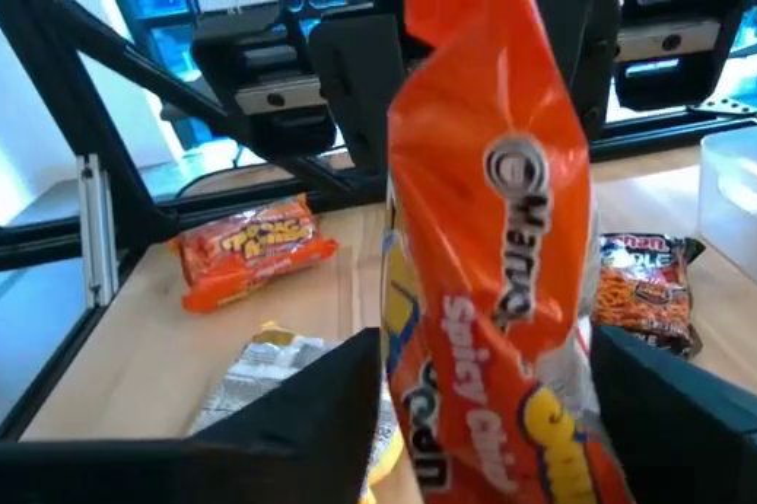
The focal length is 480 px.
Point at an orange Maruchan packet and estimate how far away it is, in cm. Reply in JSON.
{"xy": [264, 242], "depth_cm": 43.0}
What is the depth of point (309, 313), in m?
0.392
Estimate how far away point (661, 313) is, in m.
0.304
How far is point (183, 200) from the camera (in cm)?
55.5
